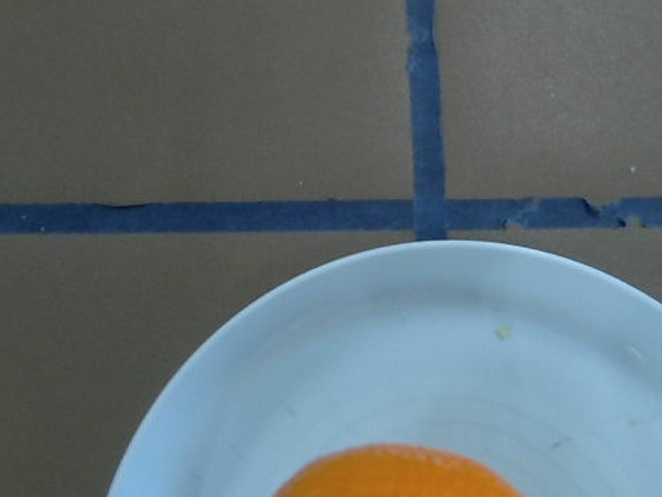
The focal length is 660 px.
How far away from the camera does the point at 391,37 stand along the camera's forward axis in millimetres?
219

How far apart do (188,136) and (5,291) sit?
7.4 centimetres

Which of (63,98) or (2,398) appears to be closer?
(2,398)

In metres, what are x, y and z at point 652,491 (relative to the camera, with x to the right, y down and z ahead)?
(0.090, 0.068, 0.182)

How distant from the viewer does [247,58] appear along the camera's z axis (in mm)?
220

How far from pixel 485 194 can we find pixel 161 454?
4.80 inches

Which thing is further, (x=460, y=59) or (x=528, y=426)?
(x=460, y=59)

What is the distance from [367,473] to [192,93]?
131 mm

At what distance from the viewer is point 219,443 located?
0.186 meters

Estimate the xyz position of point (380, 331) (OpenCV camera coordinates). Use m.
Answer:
(0.014, 0.024, 0.192)

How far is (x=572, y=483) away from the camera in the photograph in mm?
184

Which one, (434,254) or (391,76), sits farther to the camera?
(391,76)

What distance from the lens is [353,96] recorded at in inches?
8.48

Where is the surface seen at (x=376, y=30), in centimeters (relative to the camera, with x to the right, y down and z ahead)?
(1.5, -7.2, 22.0)

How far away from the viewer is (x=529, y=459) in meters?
0.186

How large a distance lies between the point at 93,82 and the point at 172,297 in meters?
0.077

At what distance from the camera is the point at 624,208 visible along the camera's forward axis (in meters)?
0.203

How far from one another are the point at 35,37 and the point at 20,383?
114 millimetres

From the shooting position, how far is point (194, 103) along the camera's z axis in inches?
8.55

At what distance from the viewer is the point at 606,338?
0.613ft

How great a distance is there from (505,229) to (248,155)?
0.084 meters
